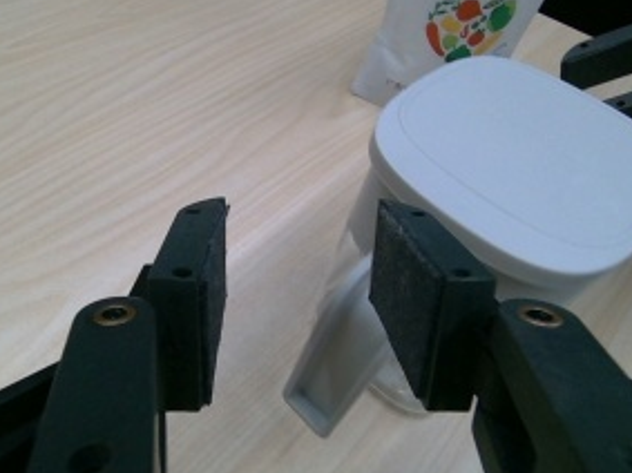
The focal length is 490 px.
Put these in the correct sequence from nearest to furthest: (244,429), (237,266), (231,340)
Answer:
(244,429) < (231,340) < (237,266)

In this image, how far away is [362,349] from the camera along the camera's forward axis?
5.51 inches

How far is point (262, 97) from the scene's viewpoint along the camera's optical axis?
12.75 inches

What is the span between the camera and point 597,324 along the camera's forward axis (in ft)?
0.846

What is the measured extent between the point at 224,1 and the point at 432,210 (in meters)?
0.354

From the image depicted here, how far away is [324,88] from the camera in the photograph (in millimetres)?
344

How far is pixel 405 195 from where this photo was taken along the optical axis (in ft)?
0.414

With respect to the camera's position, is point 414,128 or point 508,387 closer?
point 508,387

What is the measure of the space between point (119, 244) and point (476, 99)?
0.555 feet

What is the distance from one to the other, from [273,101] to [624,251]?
0.796ft

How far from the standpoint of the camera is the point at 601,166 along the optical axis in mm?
143

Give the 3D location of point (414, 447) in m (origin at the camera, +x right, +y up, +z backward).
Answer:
(0.039, -0.085, -0.197)

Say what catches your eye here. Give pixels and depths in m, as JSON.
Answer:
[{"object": "handle", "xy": [329, 380], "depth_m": 0.156}]

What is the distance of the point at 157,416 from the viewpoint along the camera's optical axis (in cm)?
5.7

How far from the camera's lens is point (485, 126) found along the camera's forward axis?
14.4cm

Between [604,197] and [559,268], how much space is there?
1.31 inches

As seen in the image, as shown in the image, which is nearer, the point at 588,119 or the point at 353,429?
the point at 588,119

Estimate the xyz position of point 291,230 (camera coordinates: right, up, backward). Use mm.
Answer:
(-14, 3, -256)
